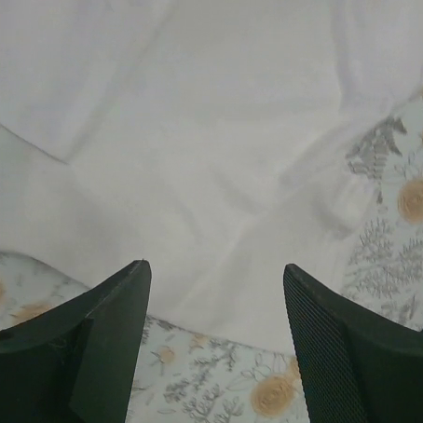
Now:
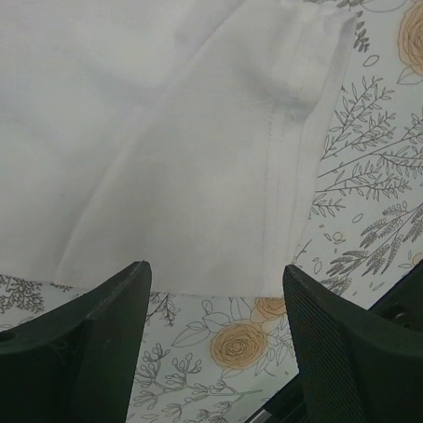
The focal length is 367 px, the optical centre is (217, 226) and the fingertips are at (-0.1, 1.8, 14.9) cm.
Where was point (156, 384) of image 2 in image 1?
[206, 421]
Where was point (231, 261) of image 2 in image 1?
[280, 325]
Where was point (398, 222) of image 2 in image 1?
[390, 315]
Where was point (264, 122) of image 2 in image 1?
[320, 236]
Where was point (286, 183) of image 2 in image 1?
[325, 276]
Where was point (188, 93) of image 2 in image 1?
[281, 212]
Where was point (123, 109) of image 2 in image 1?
[241, 214]
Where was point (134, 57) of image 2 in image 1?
[255, 186]
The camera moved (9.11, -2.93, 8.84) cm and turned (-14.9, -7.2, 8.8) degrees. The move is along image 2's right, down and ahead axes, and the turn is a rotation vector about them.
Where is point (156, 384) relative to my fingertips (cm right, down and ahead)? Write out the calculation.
Match in image 1: (206, 421)
Lens distortion: small
Without the rotation = (206, 421) rotated by (14.9, 7.2, -8.8) degrees = (272, 309)
Shift in x = 272 − 156 = 116 px
Pixels from centre = 272 − 217 = 55 px
Depth = (focal length × move right − pixels from centre × move ahead) / shift = (367 × 9.11 − 55 × 8.84) / 116 = (3343.37 − 486.2) / 116 = 2857.17 / 116 = 24.6 cm
Right of the camera = (x − centre x) × depth / focal length = (156 − 217) × 24.6 / 367 = -4.1 cm
Down from the camera = (y − centre y) × depth / focal length = (384 − 226) × 24.6 / 367 = 10.6 cm
Offset = (right, down, depth) − fingertips = (-4.1, 10.6, 24.6) − (-0.1, 1.8, 14.9) = (-4.0, 8.8, 9.7) cm
Between the fingers? no
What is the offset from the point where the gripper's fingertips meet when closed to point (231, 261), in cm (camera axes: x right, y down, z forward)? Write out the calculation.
Match in image 1: (280, 325)
Lens distortion: small
Without the rotation = (280, 325) rotated by (14.9, 7.2, -8.8) degrees = (333, 215)
Shift in x = 333 − 231 = 102 px
Pixels from centre = 333 − 217 = 116 px
Depth = (focal length × move right − pixels from centre × move ahead) / shift = (367 × 9.11 − 116 × 8.84) / 102 = (3343.37 − 1025.44) / 102 = 2317.93 / 102 = 22.7 cm
Right of the camera = (x − centre x) × depth / focal length = (231 − 217) × 22.7 / 367 = 0.9 cm
Down from the camera = (y − centre y) × depth / focal length = (261 − 226) × 22.7 / 367 = 2.2 cm
Offset = (right, down, depth) − fingertips = (0.9, 2.2, 22.7) − (-0.1, 1.8, 14.9) = (1.0, 0.4, 7.8) cm
Between the fingers? no
